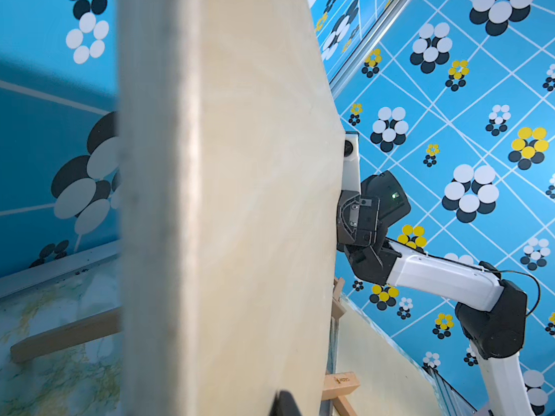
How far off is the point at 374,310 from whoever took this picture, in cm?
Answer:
~99.3 centimeters
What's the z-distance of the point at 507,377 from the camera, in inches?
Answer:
~25.7 inches
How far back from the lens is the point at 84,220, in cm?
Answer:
~37.7 centimeters
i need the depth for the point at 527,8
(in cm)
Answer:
~89.9 centimeters
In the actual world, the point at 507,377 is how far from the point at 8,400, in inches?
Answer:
~29.5 inches
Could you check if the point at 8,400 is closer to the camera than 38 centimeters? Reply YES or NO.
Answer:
YES
